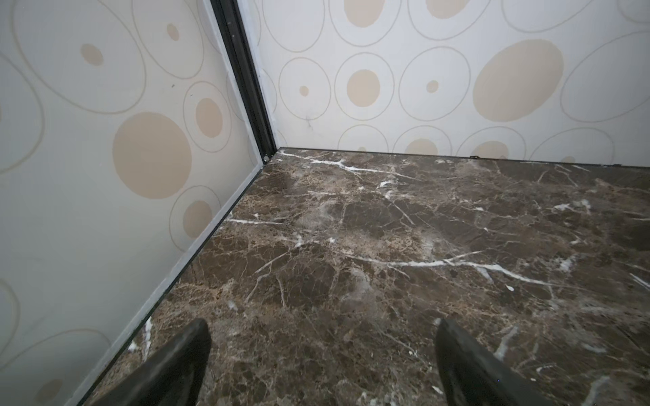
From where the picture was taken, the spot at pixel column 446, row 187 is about 0.33 m away.
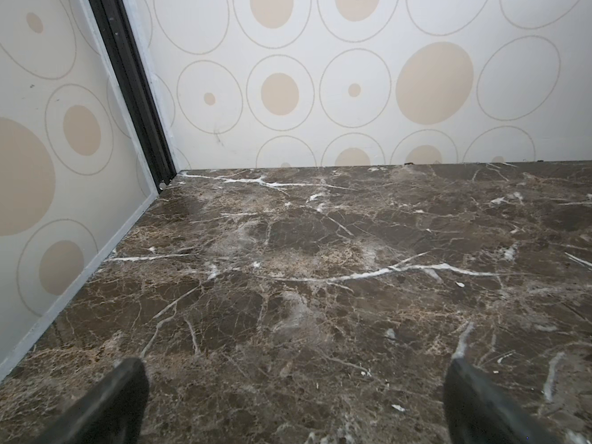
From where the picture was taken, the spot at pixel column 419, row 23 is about 0.38 m away.
